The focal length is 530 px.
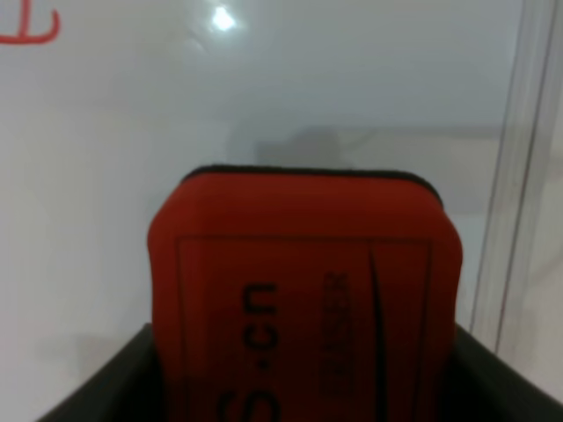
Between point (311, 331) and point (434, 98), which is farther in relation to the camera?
point (434, 98)

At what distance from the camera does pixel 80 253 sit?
0.207 metres

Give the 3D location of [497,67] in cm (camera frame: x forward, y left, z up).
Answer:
(20.5, -8.1, 5.5)

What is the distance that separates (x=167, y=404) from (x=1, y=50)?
0.150 m

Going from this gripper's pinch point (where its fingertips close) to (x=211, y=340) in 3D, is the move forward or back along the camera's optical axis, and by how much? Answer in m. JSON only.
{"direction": "back", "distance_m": 0.022}

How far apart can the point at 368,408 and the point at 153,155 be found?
0.133m

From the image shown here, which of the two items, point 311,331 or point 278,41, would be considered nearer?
point 311,331

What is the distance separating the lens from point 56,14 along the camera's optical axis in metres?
0.190

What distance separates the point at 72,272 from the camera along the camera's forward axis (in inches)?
8.19

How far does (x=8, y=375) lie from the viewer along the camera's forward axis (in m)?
0.215

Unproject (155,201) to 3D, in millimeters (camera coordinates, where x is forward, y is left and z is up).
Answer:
(204, 49, 4)

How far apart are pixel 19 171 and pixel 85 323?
63 millimetres

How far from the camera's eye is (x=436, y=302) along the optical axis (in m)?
0.096

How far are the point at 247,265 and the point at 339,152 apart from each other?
0.119 m

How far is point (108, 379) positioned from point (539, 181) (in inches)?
7.31

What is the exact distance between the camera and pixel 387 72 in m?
0.202

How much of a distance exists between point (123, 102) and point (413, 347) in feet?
0.473

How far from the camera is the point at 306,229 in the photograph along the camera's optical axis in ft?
0.307

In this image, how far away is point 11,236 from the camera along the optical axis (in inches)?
8.02

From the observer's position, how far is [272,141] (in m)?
0.203

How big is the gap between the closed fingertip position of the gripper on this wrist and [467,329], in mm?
133

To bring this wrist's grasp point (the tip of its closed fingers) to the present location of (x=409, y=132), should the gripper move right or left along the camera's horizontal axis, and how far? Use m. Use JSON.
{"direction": "right", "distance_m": 0.046}

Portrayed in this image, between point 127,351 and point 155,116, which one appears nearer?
point 127,351

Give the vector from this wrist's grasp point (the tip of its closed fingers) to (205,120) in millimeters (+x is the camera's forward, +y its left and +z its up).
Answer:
(80, 32, 64)

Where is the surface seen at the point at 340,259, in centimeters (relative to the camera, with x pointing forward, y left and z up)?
(9.4, -1.0, -0.8)
